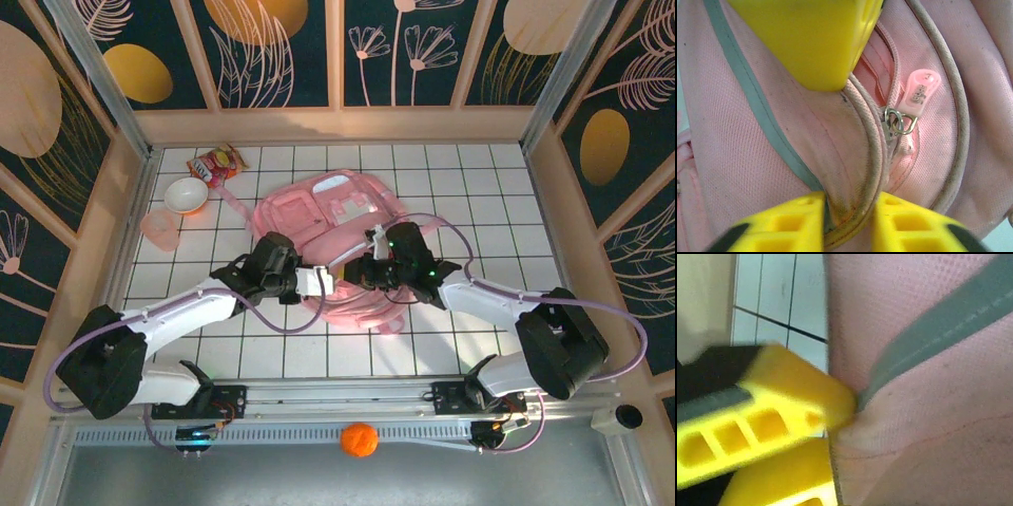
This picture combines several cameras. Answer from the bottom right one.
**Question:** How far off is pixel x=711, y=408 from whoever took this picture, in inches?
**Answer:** approx. 4.6in

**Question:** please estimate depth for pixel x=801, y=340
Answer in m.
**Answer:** approx. 0.399m

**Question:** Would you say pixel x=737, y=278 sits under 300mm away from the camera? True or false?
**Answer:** false

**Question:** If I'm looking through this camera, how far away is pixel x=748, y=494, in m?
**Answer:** approx. 0.148m

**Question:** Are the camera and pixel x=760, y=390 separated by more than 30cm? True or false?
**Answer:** false

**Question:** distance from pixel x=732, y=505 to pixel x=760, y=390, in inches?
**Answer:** approx. 2.1in

